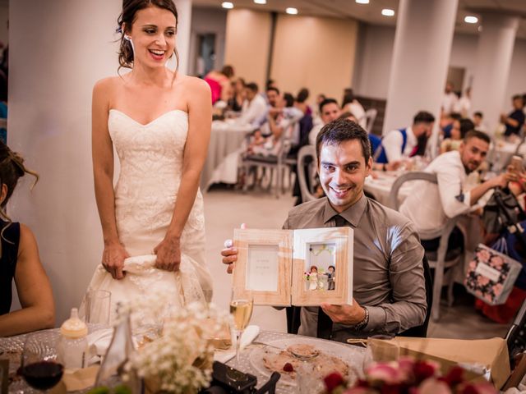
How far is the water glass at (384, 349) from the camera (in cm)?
140.2
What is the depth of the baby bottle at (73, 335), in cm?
148.6
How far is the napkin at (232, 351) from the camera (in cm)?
179.2
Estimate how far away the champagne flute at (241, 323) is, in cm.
153.0
